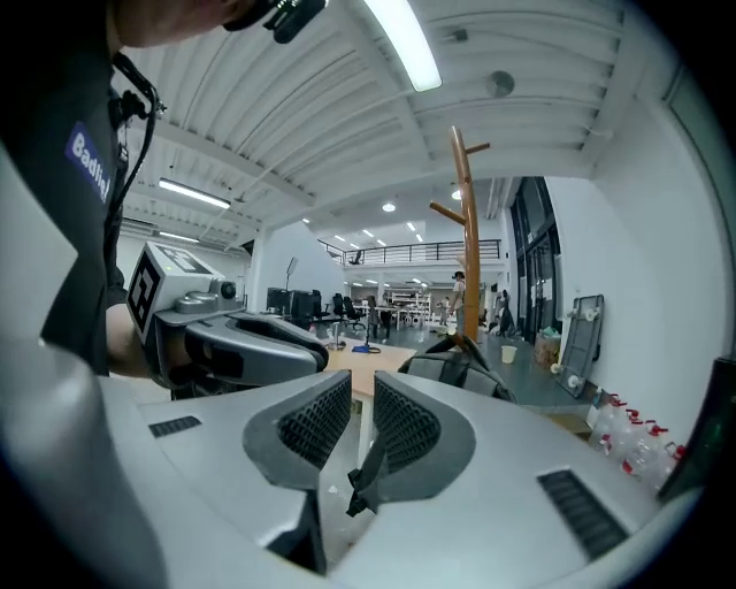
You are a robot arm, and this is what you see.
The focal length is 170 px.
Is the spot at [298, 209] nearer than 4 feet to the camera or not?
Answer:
no
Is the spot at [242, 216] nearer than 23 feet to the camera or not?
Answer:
yes
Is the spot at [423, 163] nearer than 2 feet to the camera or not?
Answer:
no
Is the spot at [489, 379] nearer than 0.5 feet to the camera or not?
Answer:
no
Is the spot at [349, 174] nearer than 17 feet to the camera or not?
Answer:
yes
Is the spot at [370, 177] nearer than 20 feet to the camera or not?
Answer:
yes
